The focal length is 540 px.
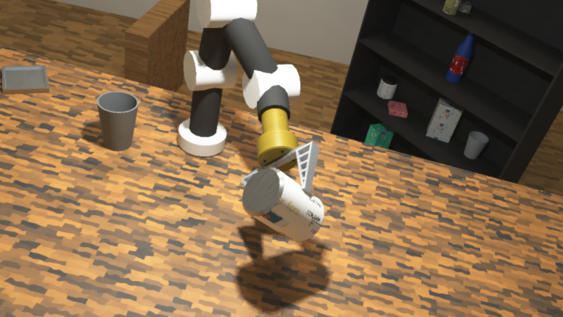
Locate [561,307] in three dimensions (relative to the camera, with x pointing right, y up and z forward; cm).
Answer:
(47.4, -25.3, 90.0)

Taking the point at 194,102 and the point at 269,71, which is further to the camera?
the point at 194,102

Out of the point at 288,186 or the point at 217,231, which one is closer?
the point at 288,186

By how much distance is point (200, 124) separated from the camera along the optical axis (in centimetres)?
101.7

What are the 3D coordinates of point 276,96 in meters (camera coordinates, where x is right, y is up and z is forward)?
(-0.008, 0.102, 0.879)

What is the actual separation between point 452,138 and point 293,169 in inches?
58.69

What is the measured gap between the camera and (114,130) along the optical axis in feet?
3.196

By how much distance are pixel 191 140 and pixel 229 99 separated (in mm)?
1800

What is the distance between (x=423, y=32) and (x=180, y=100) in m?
1.505

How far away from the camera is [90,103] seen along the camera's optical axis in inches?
43.82

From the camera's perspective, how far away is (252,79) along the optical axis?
901 millimetres

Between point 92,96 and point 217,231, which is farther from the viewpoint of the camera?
point 92,96

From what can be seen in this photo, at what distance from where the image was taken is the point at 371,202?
1.027 m

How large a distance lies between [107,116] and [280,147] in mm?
343

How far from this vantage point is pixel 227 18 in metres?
0.850

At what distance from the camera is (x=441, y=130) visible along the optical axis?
2296 mm

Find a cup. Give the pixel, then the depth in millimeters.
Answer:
[117, 122], 960 millimeters

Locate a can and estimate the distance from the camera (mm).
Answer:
(282, 205), 727 mm

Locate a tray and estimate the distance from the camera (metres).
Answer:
(24,79), 1.132 metres

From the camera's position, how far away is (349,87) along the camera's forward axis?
2.515 m
